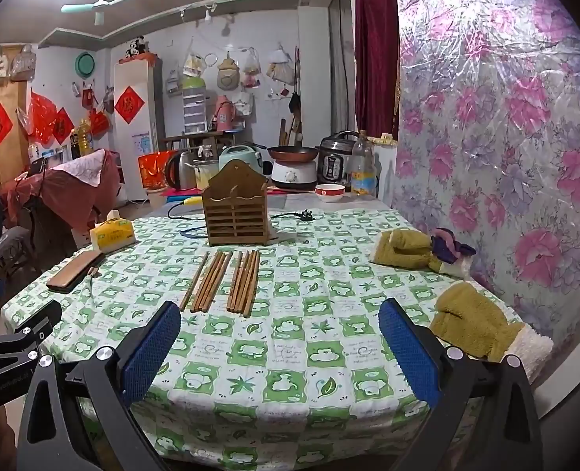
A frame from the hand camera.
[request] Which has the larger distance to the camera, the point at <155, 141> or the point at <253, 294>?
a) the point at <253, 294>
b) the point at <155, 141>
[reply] b) the point at <155, 141>
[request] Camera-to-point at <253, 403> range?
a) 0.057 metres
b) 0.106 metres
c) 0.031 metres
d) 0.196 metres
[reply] d) 0.196 metres
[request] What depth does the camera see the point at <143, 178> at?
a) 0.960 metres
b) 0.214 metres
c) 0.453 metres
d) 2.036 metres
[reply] d) 2.036 metres
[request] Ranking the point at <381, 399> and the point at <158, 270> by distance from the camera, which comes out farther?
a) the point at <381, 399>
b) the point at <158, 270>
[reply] b) the point at <158, 270>
